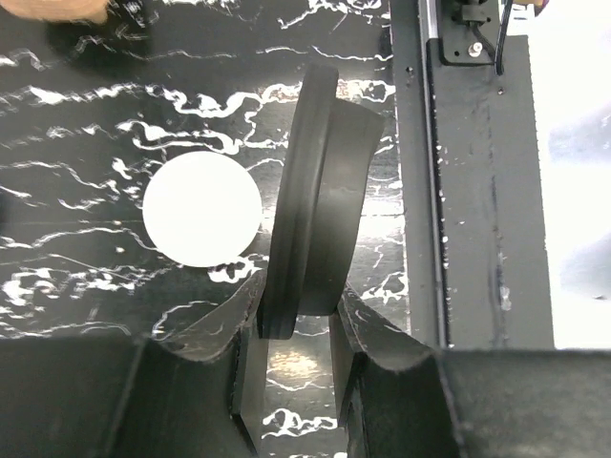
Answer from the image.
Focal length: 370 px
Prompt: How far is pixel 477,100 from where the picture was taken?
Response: I'd estimate 41.1 cm.

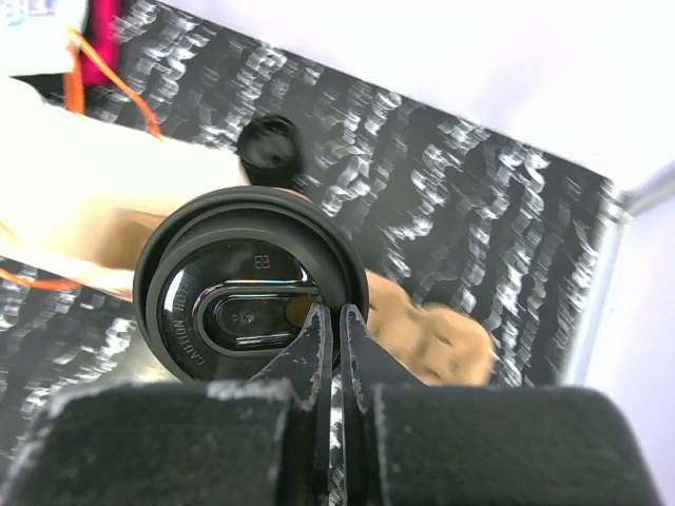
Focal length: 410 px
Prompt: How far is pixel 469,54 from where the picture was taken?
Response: I'd estimate 55.4 cm.

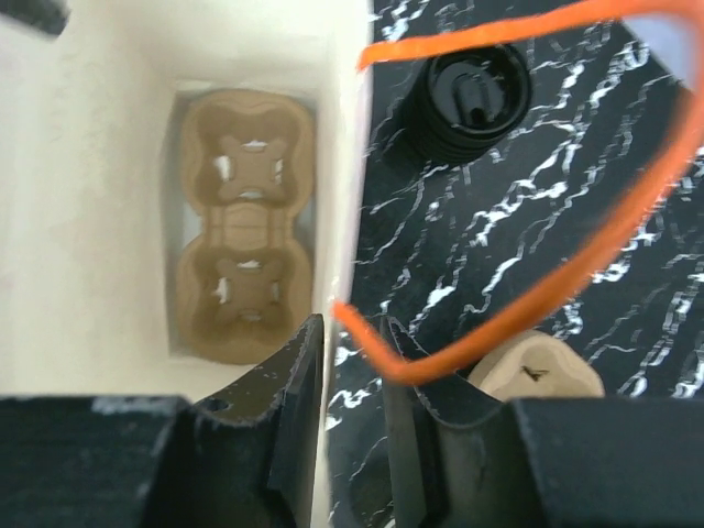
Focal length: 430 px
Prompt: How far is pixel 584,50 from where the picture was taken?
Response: I'd estimate 43.6 cm.

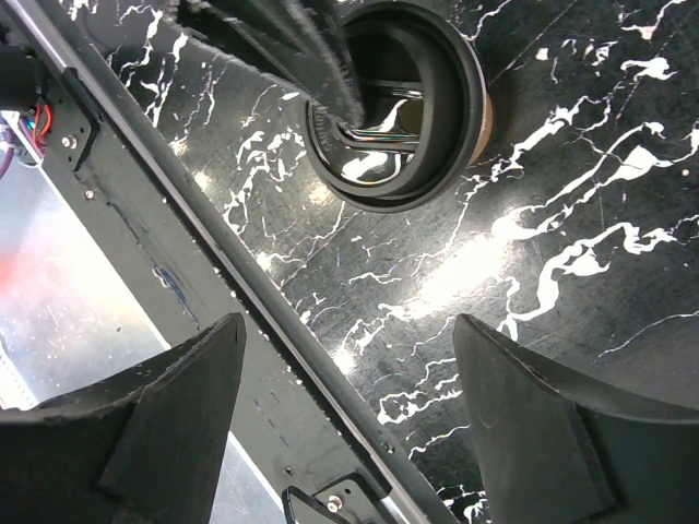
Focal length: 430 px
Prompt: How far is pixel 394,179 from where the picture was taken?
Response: I'd estimate 18.1 cm.

